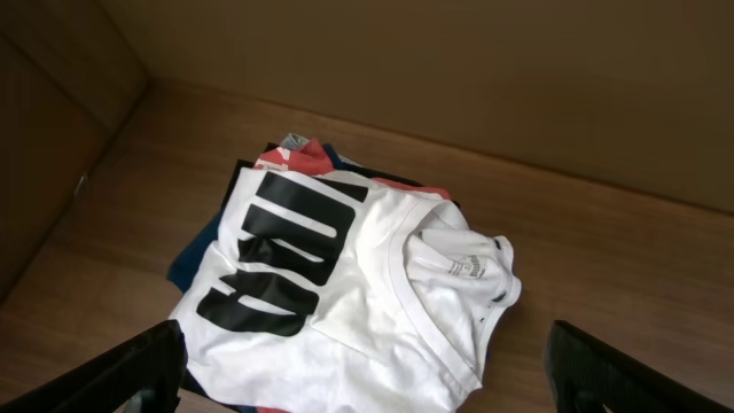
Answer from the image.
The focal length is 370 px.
Along the line the hand is pointing, how far ahead of the fingertips does the white T-shirt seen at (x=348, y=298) lie?
1. 26.4 cm
2. 4.8 cm
3. 8.5 cm
4. 15.0 cm
4
what sideways move puts the gripper in line with the white T-shirt?
Left by 1.4 cm
